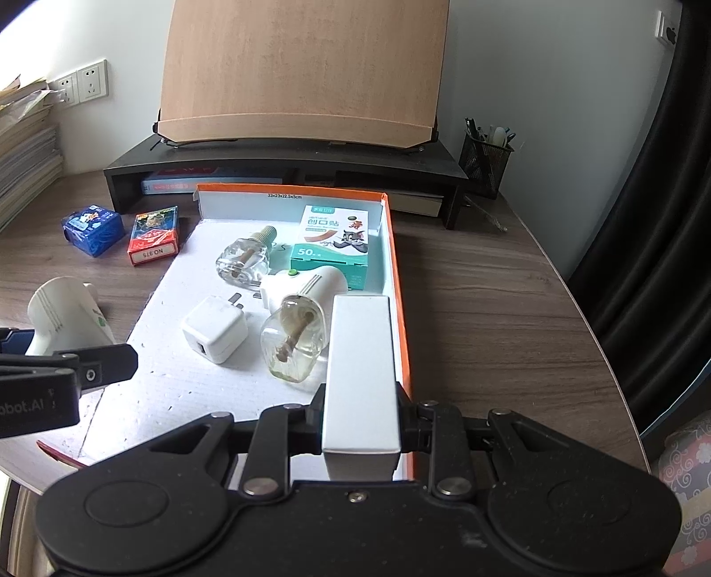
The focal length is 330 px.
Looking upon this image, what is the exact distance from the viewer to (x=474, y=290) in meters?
0.34

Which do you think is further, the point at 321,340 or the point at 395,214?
the point at 395,214

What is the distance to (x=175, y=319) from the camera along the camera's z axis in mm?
260

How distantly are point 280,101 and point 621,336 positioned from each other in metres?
0.76

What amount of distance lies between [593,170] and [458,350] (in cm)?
61.3

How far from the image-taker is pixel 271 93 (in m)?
0.35

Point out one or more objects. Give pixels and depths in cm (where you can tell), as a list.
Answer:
- tray [391,266]: 26.6 cm
- white charger [216,329]: 22.5 cm
- teal plaster box [333,244]: 30.3 cm
- black curtain [658,222]
- glass refill bottle [245,262]
- mesh pen holder [485,164]

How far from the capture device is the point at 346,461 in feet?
0.30

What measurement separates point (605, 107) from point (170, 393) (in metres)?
0.83

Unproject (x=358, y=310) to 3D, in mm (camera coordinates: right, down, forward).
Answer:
(0, 0, 125)

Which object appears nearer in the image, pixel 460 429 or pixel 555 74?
pixel 460 429

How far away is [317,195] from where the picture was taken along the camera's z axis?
359 mm

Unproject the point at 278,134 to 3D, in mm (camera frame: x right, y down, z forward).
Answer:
(-102, -228, 375)

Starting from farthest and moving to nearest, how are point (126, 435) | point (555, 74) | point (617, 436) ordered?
point (555, 74) > point (617, 436) > point (126, 435)

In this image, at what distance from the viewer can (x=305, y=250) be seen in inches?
11.52

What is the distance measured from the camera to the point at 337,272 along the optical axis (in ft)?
0.84

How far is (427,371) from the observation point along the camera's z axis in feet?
0.84

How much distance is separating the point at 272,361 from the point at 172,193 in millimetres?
372
